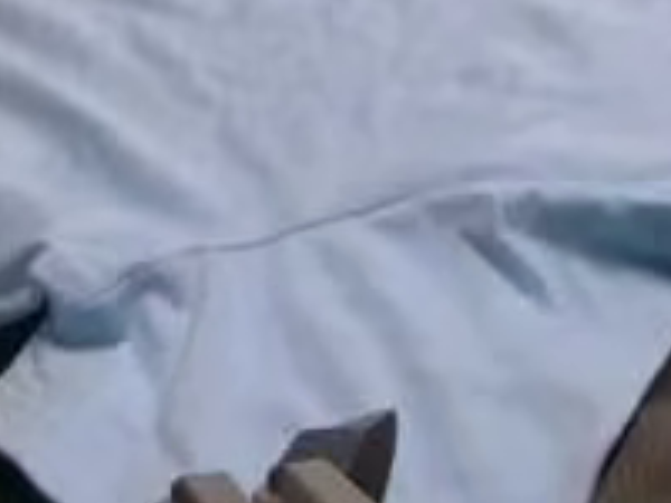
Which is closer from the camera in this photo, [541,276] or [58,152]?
[541,276]

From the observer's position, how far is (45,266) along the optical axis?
0.330 m

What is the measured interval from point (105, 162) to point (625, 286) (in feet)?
0.566

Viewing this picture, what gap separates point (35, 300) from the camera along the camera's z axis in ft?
1.085

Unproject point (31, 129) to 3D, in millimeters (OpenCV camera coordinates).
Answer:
(-96, -41, 384)

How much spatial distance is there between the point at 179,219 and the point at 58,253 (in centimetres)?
3.4

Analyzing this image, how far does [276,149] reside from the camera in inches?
13.77

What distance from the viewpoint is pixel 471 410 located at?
26.7cm

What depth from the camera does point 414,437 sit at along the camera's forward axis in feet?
0.876

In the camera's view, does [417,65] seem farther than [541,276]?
Yes

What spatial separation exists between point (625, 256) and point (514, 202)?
0.034 metres

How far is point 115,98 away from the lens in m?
0.382

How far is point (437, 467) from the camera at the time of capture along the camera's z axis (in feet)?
0.852

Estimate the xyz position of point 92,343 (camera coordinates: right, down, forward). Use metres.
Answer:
(-0.063, 0.024, 0.316)

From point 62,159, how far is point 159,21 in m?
0.070

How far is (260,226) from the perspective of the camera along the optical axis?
12.94 inches

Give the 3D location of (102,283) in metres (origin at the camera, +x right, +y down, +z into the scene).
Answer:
(-0.062, 0.008, 0.322)

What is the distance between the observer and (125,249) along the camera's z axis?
1.102ft

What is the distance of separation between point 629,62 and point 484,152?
5.9cm
